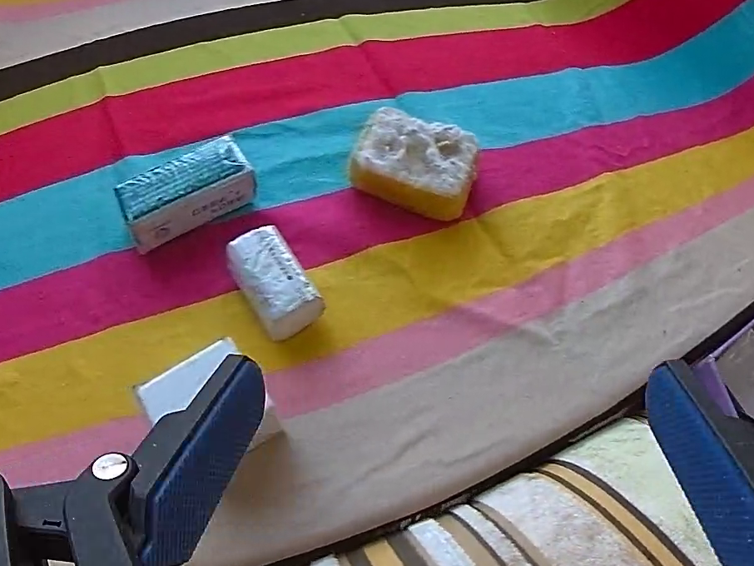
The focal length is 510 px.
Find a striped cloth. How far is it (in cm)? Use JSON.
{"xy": [89, 4], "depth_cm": 34.2}
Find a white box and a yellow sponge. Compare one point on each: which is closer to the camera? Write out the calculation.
White box: at (163, 395), depth ~ 15.5 cm
Yellow sponge: at (409, 162), depth ~ 26.3 cm
Comparison: 15.5 < 26.3
Answer: white box
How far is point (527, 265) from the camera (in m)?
0.274
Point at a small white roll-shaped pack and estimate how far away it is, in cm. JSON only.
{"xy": [284, 297], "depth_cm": 20.5}
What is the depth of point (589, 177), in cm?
32.7
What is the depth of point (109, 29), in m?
0.328
